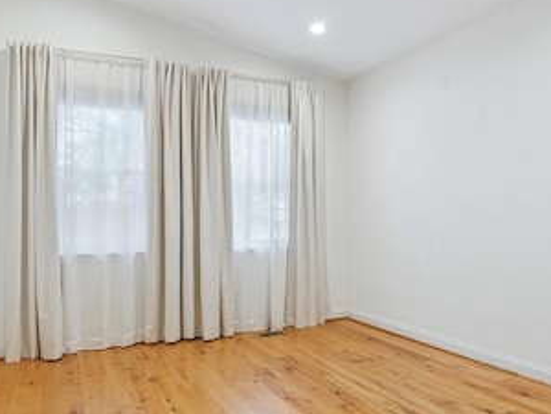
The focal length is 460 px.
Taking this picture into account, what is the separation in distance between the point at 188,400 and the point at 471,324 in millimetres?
2111

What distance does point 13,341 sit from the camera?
325 cm

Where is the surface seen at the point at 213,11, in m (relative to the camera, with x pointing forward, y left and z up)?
(3.81, 0.51, 1.60)

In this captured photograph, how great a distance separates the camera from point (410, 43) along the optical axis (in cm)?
391

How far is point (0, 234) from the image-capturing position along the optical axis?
11.1 feet

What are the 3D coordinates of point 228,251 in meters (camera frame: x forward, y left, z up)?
(4.05, 0.42, -0.40)

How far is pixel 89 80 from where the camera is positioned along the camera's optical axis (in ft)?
12.1

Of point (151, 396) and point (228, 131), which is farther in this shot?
point (228, 131)

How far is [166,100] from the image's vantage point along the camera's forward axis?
3850 mm

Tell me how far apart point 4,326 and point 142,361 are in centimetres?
104

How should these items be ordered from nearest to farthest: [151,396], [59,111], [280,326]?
[151,396] → [59,111] → [280,326]

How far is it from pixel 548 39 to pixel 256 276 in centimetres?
289

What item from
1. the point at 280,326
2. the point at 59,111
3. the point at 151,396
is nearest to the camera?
the point at 151,396

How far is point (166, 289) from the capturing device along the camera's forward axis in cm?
379

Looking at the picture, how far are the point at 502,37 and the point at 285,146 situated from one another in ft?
6.54

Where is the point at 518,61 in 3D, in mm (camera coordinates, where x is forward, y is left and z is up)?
(3112, -1618, 962)

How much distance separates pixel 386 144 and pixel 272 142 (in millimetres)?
1062

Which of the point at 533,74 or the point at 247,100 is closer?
the point at 533,74

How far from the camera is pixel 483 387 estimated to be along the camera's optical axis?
9.16 ft

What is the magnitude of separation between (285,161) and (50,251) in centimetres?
220

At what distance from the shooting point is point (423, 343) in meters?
3.79

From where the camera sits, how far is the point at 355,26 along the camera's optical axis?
374 cm

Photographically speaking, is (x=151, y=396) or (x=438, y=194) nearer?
(x=151, y=396)
